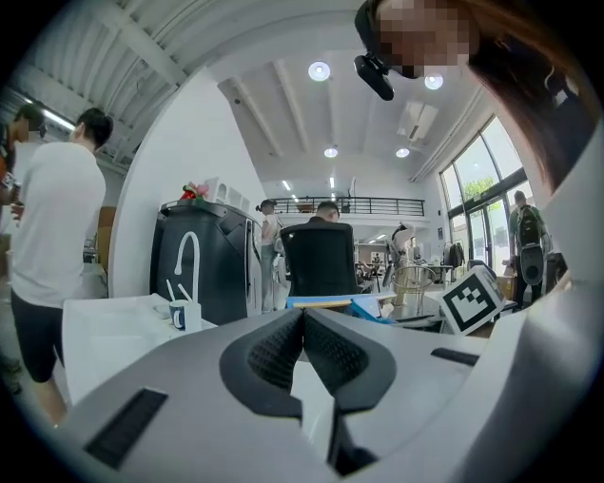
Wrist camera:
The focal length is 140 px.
What's the range from the camera to the surface at (245, 203) in centimetres? About 289 cm
Which of the two, the surface at (332, 165) or the surface at (240, 161), is further from the camera? The surface at (332, 165)
Which of these two is further from the camera: the surface at (246, 183), the surface at (374, 174)? The surface at (374, 174)
